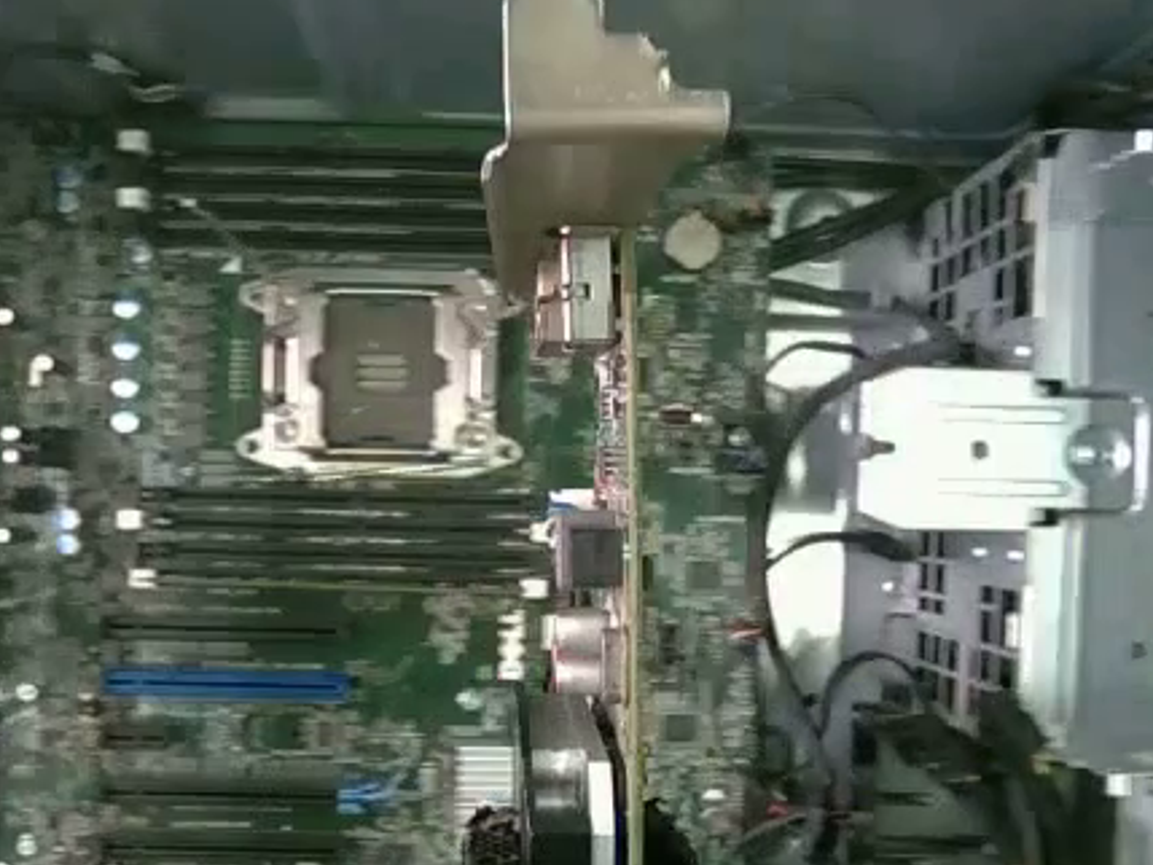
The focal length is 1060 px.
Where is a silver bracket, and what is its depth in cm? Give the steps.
Position in the image: (963, 449)
Edges: (861, 449), (1140, 449)
Span in pixels = 1140 - 861 = 279 px
Actual span ≈ 8.6 cm
Depth = focal length · actual span / span in pixels = 1060 · 8.6 / 279 = 32.7 cm
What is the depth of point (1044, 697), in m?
0.321
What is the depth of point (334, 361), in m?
0.388
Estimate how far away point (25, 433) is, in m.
0.383
